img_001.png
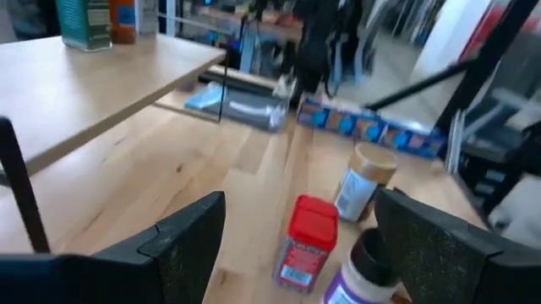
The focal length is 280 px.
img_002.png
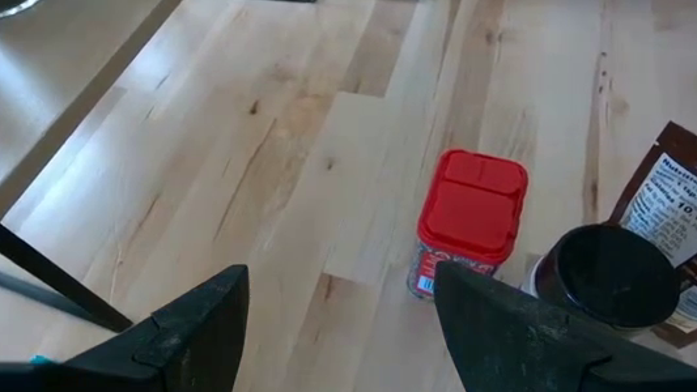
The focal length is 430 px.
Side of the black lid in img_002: right.
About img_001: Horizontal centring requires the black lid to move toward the left.
